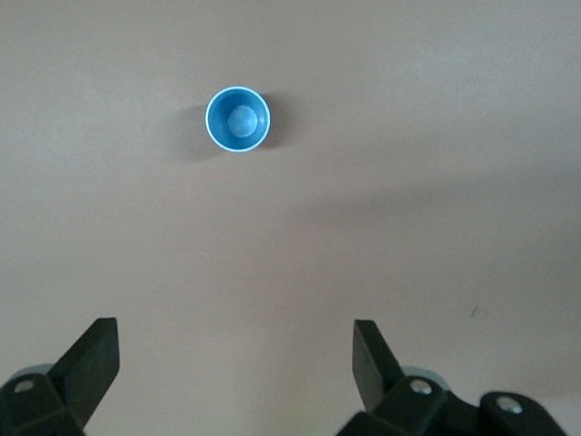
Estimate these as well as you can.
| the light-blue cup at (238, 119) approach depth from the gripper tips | 415 millimetres. |
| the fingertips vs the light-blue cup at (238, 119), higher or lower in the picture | Lower. |
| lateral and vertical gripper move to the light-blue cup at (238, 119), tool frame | Left: 22 millimetres, then up: 131 millimetres. |
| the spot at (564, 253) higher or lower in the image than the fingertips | Higher. |
